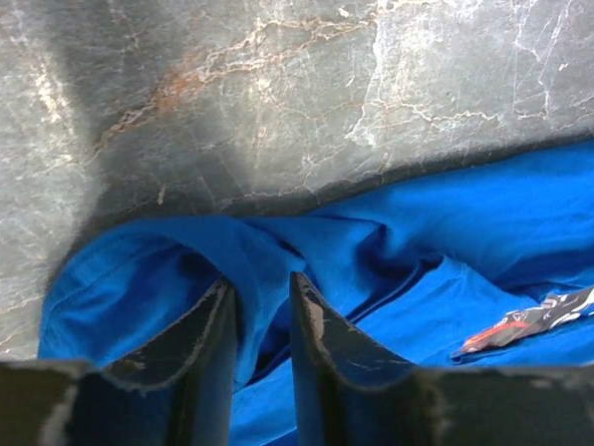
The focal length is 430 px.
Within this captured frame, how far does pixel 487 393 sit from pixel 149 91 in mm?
111

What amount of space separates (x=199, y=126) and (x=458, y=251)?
0.138 metres

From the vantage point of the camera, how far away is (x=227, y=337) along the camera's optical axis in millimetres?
101

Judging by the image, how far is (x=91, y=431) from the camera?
0.103 ft

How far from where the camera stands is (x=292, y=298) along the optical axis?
0.119 metres

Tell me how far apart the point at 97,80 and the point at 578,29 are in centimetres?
16.1

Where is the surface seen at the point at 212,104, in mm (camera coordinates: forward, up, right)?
(125, 35, -25)

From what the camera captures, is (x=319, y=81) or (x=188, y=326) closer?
(x=188, y=326)

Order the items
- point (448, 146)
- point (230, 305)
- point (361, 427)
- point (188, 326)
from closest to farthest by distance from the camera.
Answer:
point (361, 427) → point (188, 326) → point (230, 305) → point (448, 146)

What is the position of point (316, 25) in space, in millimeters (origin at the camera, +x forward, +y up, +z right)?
(122, 56, 5)

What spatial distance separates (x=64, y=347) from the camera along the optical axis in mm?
146

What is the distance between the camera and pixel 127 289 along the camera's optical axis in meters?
0.144

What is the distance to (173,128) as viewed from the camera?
12.6 cm

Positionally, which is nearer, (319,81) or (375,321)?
(319,81)

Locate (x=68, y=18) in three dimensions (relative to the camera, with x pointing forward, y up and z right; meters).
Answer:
(0.098, 0.048, -0.054)

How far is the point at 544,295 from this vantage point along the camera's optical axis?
235 millimetres

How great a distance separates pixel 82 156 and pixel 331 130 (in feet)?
0.261

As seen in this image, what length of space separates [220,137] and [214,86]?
0.056ft

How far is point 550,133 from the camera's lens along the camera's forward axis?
0.191 meters

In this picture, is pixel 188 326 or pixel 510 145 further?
pixel 510 145

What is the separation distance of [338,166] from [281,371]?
9.4 cm

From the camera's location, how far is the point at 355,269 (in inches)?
6.77

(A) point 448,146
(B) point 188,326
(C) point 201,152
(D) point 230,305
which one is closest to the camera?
(B) point 188,326
